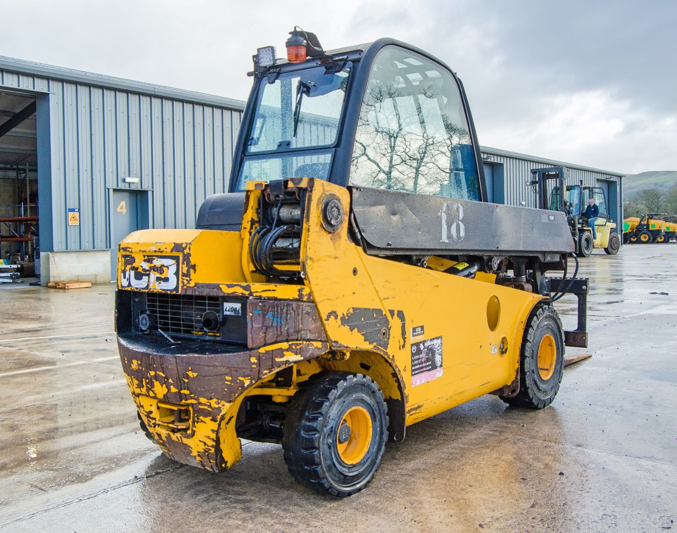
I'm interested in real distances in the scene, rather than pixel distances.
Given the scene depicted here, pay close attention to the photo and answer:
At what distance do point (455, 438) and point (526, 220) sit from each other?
1.81 meters

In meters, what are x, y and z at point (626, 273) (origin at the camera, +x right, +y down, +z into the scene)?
(8.72, 0.21, 19.55)

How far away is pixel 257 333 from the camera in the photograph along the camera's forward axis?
3074mm

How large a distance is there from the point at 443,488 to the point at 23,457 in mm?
2691

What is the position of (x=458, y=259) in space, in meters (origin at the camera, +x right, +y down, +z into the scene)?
(0.86, -0.05, 4.65)

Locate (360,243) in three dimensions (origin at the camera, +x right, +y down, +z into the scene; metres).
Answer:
(0.12, -0.13, 3.55)

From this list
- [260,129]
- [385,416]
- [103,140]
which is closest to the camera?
[385,416]

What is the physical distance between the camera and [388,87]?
13.3 feet

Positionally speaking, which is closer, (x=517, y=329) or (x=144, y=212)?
(x=517, y=329)

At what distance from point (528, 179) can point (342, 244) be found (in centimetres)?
3618

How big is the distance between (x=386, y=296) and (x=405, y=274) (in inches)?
9.0

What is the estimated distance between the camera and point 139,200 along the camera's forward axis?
1894 cm

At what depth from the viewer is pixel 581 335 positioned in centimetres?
586

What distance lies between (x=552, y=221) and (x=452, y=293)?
181cm

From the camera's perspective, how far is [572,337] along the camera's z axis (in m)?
5.92

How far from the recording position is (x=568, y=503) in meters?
3.37

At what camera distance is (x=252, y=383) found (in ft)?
10.0

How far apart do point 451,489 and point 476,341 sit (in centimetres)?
123

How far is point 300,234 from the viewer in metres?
3.25

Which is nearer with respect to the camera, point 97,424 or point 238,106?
point 97,424

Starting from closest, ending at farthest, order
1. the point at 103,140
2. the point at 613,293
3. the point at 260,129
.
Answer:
the point at 260,129 → the point at 613,293 → the point at 103,140

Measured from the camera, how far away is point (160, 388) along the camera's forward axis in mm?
3205

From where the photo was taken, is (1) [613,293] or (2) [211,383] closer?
(2) [211,383]
